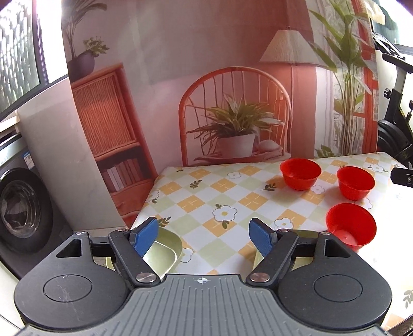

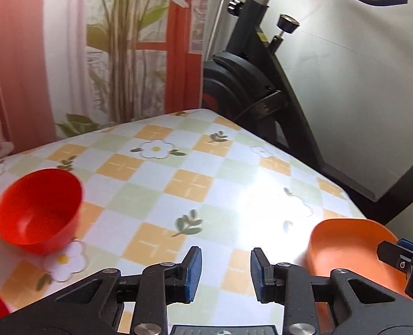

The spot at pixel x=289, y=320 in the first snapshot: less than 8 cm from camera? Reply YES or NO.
YES
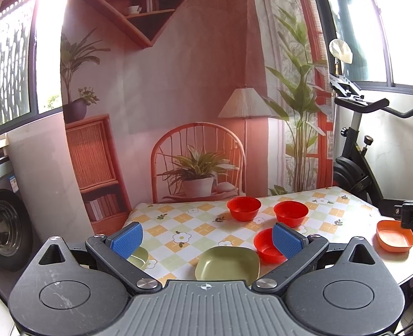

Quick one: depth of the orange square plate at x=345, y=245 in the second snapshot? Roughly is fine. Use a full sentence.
The camera sees the orange square plate at x=345, y=245 in the second snapshot at a depth of 29 cm.
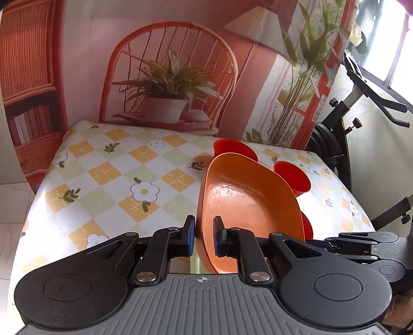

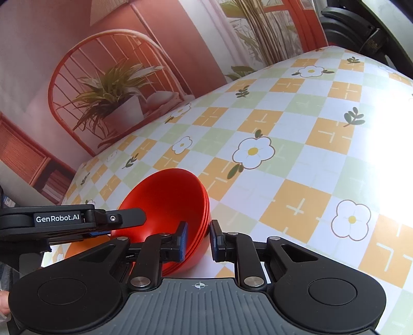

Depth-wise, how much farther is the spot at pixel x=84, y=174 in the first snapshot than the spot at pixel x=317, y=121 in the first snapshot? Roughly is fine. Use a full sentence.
The camera's distance to the spot at pixel x=84, y=174 in the first snapshot is greater than its distance to the spot at pixel x=317, y=121 in the first snapshot by 36 cm.
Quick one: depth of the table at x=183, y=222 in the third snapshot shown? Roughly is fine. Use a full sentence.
From the lens, the table at x=183, y=222 in the third snapshot shown is about 69 cm away.
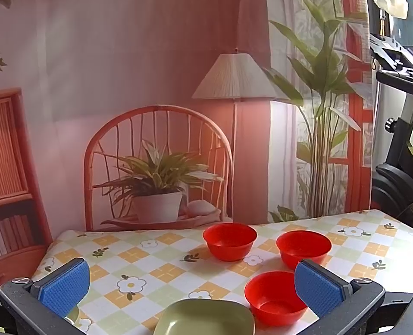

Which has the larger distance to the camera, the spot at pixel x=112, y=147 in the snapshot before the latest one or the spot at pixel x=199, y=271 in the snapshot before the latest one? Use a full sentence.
Checking the spot at pixel x=112, y=147 in the snapshot before the latest one against the spot at pixel x=199, y=271 in the snapshot before the latest one, the farther from the camera turns out to be the spot at pixel x=112, y=147 in the snapshot before the latest one.
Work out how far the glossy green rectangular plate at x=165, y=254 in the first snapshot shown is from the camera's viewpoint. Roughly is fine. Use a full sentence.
The estimated depth of the glossy green rectangular plate at x=165, y=254 in the first snapshot shown from the camera is 37 cm.
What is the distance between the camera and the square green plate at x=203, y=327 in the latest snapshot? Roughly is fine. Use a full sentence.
From where the picture was taken, the square green plate at x=203, y=327 in the latest snapshot is about 47 cm away.
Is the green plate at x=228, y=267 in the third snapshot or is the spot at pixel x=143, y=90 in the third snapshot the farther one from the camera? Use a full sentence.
From the camera's viewpoint, the farther of the green plate at x=228, y=267 in the third snapshot and the spot at pixel x=143, y=90 in the third snapshot is the spot at pixel x=143, y=90 in the third snapshot.
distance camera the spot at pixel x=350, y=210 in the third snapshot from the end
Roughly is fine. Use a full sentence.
The spot at pixel x=350, y=210 in the third snapshot from the end sits 51 cm from the camera.
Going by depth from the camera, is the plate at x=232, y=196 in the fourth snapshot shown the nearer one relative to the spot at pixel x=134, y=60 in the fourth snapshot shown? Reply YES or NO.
YES
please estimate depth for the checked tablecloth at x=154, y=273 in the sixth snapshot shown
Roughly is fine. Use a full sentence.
The distance between the lens and the checked tablecloth at x=154, y=273 in the sixth snapshot shown is 64 cm.
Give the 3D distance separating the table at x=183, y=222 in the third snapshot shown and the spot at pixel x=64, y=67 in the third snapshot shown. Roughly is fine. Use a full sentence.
The Euclidean distance from the table at x=183, y=222 in the third snapshot shown to the spot at pixel x=64, y=67 in the third snapshot shown measures 80 cm.
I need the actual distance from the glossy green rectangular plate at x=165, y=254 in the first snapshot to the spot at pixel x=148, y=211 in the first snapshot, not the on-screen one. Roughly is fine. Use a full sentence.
The glossy green rectangular plate at x=165, y=254 in the first snapshot and the spot at pixel x=148, y=211 in the first snapshot sit about 17 cm from each other.
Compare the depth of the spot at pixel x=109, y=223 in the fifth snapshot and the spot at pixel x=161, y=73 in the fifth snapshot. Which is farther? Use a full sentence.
Between the spot at pixel x=161, y=73 in the fifth snapshot and the spot at pixel x=109, y=223 in the fifth snapshot, the one that lies farther from the camera is the spot at pixel x=161, y=73 in the fifth snapshot.
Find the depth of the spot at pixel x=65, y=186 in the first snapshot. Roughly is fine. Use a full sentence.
The spot at pixel x=65, y=186 in the first snapshot is at a depth of 104 cm.
